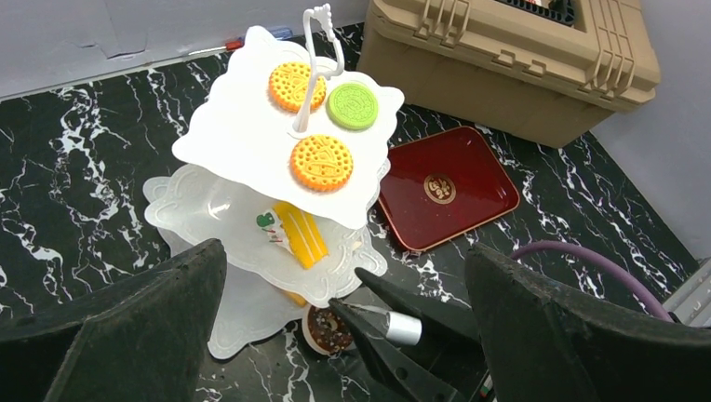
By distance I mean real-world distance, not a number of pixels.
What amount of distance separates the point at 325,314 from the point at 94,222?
0.310m

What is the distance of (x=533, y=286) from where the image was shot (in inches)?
3.83

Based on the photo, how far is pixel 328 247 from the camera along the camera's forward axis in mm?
418

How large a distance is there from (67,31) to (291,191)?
0.465 m

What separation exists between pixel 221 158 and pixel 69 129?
387 millimetres

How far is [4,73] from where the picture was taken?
1.706 feet

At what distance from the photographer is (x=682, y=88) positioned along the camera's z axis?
681mm

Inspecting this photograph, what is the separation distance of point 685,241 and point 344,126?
77.6 cm

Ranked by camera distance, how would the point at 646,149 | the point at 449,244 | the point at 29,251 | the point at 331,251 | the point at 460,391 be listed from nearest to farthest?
the point at 460,391
the point at 331,251
the point at 29,251
the point at 449,244
the point at 646,149

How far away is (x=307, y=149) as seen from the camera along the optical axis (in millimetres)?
307

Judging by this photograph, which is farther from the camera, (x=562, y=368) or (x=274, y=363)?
(x=274, y=363)

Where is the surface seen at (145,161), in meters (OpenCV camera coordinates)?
(-0.286, -0.054, 0.542)

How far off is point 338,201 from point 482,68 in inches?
15.92

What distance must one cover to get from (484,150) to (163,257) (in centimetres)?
53.4

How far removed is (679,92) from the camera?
0.684 m

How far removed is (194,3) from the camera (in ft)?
1.936

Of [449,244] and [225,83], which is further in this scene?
[449,244]

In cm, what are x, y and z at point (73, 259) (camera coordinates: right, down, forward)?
(-33.4, 6.9, 46.8)

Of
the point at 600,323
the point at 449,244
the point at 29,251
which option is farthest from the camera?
the point at 449,244

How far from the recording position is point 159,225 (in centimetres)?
36.7

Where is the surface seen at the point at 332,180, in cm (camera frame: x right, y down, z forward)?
(-1.7, -1.6, 30.3)

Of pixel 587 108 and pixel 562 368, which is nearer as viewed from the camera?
pixel 562 368

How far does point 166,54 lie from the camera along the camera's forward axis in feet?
2.041
